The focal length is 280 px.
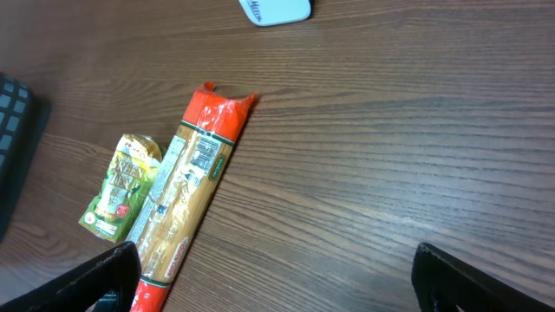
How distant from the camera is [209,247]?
329 millimetres

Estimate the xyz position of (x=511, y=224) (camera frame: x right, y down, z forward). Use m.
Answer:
(0.187, 0.055, 0.220)

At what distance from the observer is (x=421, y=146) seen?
26.3 cm

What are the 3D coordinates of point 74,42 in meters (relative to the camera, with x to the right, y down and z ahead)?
(-0.447, -0.251, 0.619)

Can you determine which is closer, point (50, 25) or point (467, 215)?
point (467, 215)

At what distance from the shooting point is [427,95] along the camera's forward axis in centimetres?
27.3

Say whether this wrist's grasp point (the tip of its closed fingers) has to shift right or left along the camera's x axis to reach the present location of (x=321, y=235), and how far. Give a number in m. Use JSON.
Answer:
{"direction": "right", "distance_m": 0.046}

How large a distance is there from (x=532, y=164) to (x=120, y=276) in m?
0.292

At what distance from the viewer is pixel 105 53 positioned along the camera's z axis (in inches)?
21.63

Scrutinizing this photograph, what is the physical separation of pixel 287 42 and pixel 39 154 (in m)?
0.533

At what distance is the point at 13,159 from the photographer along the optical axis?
0.526m

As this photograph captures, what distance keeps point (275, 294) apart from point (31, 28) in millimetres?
926

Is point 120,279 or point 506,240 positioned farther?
point 506,240

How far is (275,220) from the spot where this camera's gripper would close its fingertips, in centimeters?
21.2

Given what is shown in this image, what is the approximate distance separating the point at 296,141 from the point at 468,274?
25.5 centimetres

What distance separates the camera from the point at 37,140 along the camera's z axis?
55.8cm

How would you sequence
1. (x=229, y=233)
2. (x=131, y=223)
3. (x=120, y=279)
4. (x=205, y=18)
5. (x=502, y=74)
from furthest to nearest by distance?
(x=205, y=18), (x=131, y=223), (x=229, y=233), (x=502, y=74), (x=120, y=279)

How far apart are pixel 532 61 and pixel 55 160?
0.696 metres

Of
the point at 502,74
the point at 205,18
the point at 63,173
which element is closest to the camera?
the point at 502,74

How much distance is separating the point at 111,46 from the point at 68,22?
0.747ft

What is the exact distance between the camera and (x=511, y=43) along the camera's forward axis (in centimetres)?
25.5

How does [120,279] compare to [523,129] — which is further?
[523,129]

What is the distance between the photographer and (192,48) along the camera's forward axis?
1.447ft

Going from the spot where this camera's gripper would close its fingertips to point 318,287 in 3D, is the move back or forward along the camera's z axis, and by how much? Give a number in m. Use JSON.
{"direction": "forward", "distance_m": 0.172}

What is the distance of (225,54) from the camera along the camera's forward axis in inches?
16.02

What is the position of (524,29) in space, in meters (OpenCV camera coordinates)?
(0.227, -0.114, 0.254)

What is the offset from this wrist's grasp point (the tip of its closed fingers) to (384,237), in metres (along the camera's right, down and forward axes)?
(0.100, 0.040, 0.160)
